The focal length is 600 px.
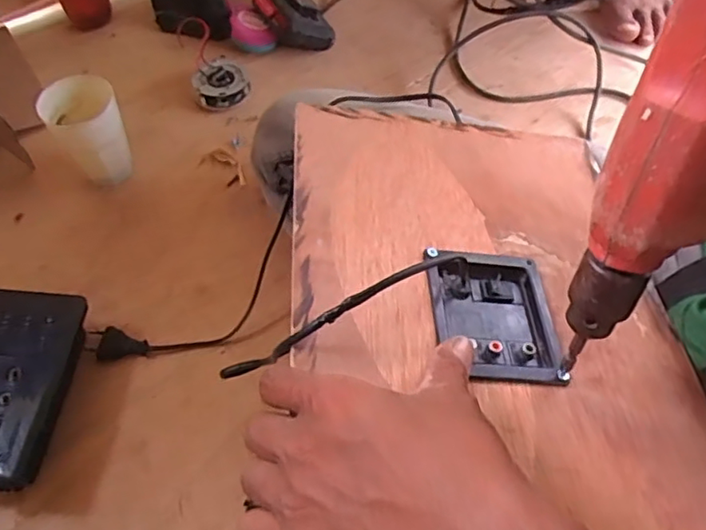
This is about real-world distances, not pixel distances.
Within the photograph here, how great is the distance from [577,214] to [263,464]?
0.299 metres

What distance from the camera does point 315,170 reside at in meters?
0.420

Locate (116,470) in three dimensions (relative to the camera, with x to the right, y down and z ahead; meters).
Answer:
(-0.199, 0.173, 0.505)

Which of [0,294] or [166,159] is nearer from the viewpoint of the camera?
[0,294]

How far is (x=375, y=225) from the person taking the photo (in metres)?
0.400

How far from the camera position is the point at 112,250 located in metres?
0.639

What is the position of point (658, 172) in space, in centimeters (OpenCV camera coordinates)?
(12.6, -3.8, 24.7)

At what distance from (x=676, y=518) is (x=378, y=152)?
0.974 feet

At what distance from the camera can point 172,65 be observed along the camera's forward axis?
0.769 meters

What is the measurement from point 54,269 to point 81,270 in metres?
0.030

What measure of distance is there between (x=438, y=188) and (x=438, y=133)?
7.0 cm

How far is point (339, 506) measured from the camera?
9.31 inches

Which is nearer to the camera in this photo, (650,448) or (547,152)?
(650,448)

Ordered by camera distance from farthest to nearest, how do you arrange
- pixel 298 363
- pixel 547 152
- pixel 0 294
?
pixel 0 294
pixel 547 152
pixel 298 363

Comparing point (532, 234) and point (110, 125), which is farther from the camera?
point (110, 125)

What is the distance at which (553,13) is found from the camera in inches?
28.15

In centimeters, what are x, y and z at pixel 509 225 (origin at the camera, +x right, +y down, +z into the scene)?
(11.1, -2.8, 42.7)

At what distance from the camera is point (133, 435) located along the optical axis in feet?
1.678

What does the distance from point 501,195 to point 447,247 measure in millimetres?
78

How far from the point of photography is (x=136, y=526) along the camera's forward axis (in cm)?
49.0

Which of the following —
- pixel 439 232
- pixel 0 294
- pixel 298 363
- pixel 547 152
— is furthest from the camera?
pixel 0 294

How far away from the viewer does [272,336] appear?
57.7 cm

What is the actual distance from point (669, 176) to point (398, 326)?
0.167 m
